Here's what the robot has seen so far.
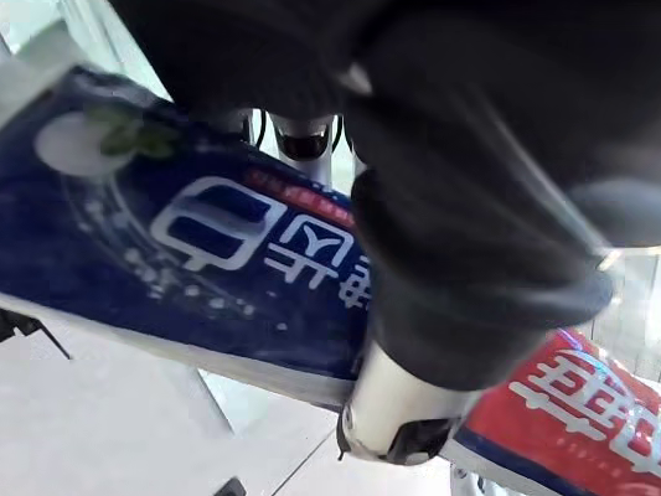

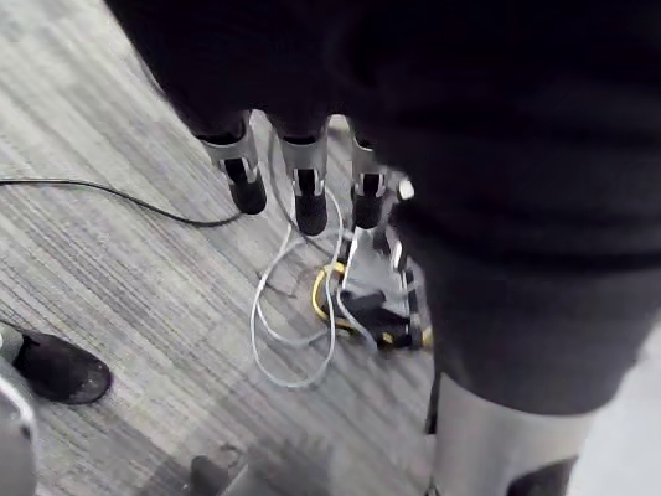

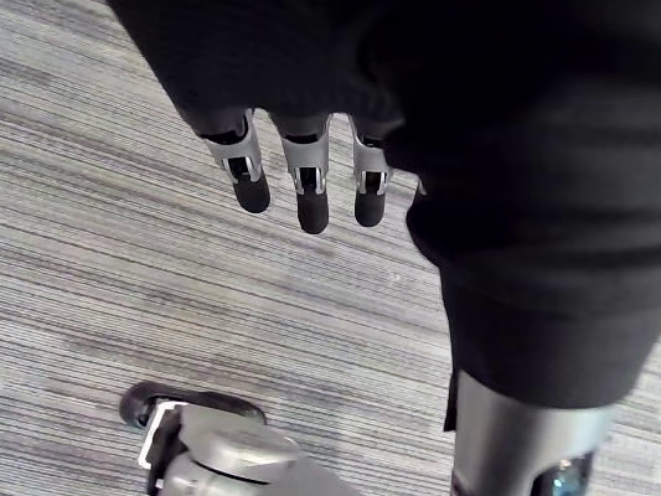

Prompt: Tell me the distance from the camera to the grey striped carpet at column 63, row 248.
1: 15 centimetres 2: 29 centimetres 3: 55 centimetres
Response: 3

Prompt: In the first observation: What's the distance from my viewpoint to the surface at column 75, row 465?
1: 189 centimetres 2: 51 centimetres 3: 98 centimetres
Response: 2

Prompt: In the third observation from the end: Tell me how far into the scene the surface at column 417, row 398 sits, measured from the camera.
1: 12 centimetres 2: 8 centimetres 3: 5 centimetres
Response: 2

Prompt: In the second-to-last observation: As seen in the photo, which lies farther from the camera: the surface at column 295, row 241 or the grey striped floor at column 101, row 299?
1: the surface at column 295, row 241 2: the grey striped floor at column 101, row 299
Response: 1

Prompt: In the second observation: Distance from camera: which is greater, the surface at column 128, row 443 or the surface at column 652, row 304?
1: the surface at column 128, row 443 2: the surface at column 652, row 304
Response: 1

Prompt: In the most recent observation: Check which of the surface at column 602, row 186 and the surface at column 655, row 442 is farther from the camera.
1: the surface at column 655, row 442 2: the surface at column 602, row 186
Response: 1

